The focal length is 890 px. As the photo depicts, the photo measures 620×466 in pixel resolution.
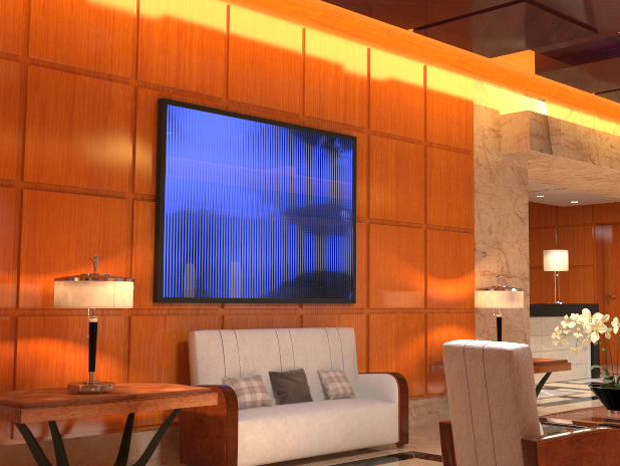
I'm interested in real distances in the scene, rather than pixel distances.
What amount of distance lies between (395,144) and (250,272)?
7.01 feet

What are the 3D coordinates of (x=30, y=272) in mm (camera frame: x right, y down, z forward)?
(-1756, 248, 5711)

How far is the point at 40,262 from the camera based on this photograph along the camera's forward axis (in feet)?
18.9

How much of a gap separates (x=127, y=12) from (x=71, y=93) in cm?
76

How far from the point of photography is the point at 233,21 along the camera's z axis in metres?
6.94

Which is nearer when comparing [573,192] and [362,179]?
[362,179]

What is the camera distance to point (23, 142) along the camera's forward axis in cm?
574

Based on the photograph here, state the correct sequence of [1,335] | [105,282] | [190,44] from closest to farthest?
[105,282] < [1,335] < [190,44]

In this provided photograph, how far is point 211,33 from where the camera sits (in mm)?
6781

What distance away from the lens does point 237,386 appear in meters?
6.25

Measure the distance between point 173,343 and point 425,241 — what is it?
299 cm

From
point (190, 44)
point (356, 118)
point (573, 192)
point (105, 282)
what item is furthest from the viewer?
point (573, 192)

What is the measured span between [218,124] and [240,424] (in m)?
2.25

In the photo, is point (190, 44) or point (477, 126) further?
point (477, 126)

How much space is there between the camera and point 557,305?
12.8 m

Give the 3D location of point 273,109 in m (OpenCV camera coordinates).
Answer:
(-0.29, -0.99, 7.20)

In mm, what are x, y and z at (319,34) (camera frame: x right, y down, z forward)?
(83, -1692, 7575)

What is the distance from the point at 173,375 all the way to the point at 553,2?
12.5 feet

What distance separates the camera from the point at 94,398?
5026 mm

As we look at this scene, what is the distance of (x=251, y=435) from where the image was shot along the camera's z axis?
591 centimetres

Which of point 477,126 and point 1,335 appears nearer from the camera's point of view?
point 1,335

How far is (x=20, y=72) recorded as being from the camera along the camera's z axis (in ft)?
18.9

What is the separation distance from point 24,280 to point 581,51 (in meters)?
5.07
